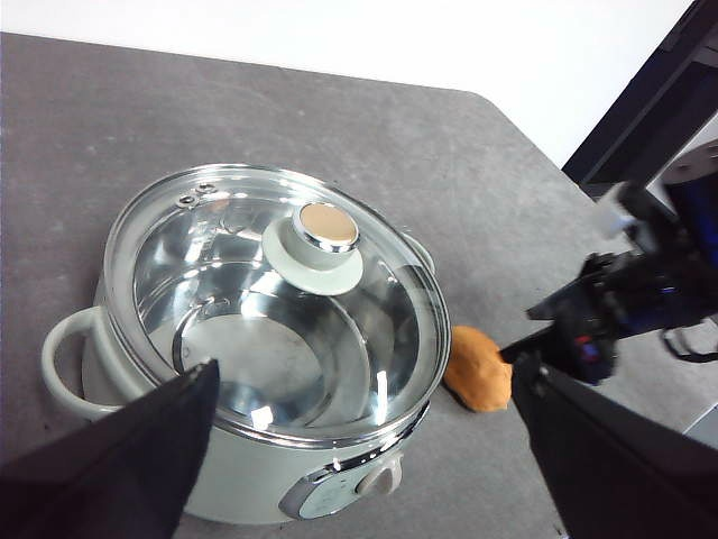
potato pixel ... (481, 368)
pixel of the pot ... (252, 477)
